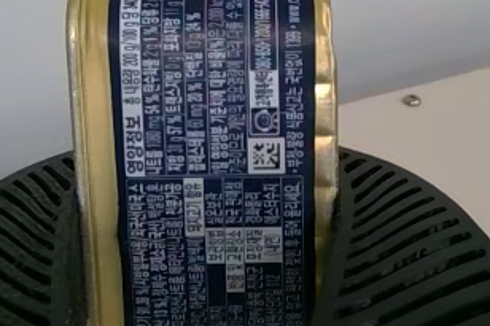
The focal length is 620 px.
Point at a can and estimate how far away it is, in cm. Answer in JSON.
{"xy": [202, 73], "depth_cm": 10.8}
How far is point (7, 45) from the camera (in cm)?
41.3
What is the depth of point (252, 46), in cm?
10.8
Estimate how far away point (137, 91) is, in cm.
10.8
